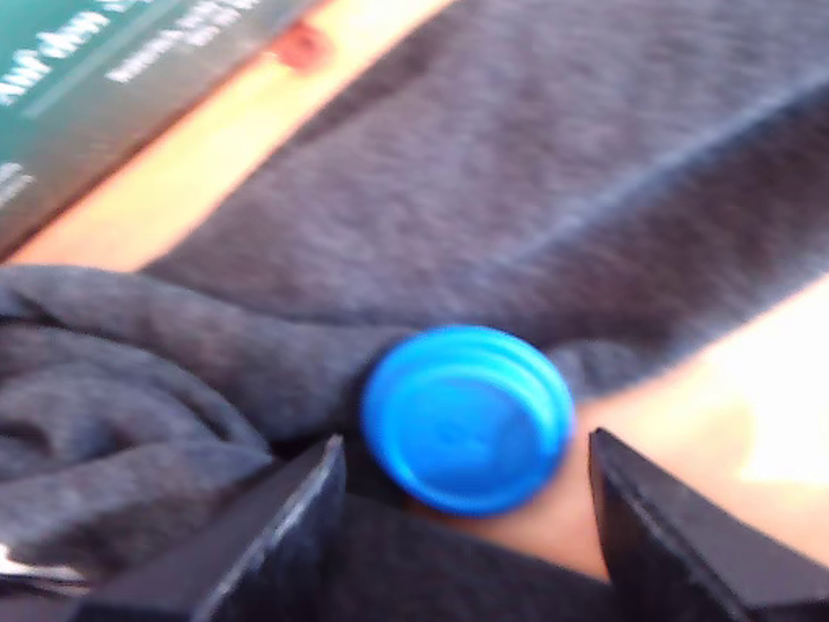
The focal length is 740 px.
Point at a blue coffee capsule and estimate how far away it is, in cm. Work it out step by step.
Position in the image: (466, 406)
Opposite edges: (400, 484), (534, 350)
Size in pixels = sqrt((534 - 400)**2 + (484 - 350)**2) = 190 px
True size ~ 3.0 cm
Distance = focal length * true size / size in pixels = 740 * 3.0 / 190 = 11.7 cm
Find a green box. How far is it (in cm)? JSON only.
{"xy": [90, 52], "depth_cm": 14.2}
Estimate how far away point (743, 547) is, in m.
0.087
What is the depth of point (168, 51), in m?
0.152
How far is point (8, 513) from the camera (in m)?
0.107
